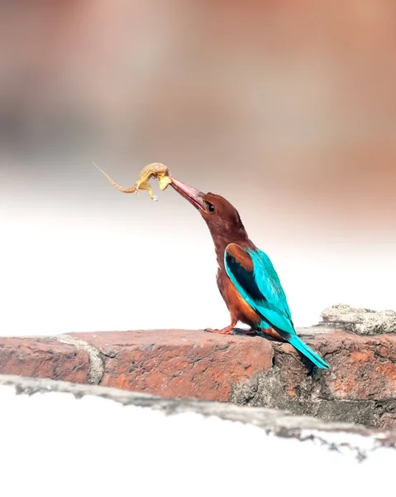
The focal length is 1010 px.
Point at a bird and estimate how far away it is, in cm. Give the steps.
Position in the image: (245, 274)
Endpoints: (169, 175), (322, 369)
Apparent size = sqrt((322 - 169)^2 + (369 - 175)^2) = 247 px
True size ≈ 27.5 cm
Distance = focal length * true size / apparent size = 1010 * 27.5 / 247 = 112.4 cm
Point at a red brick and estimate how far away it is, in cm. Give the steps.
Position in the image: (178, 361)
Endpoints: (73, 335), (271, 364)
Apparent size = sqrt((271 - 73)^2 + (364 - 335)^2) = 200 px
True size ≈ 18.7 cm
Distance = focal length * true size / apparent size = 1010 * 18.7 / 200 = 94.4 cm
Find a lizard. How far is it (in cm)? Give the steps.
Position in the image: (145, 179)
Endpoints: (109, 180), (169, 178)
Apparent size = sqrt((169 - 109)^2 + (180 - 178)^2) = 60 px
True size ≈ 7.1 cm
Distance = focal length * true size / apparent size = 1010 * 7.1 / 60 = 119.5 cm
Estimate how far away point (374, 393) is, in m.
1.020
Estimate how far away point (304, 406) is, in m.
0.999
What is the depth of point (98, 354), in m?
0.906
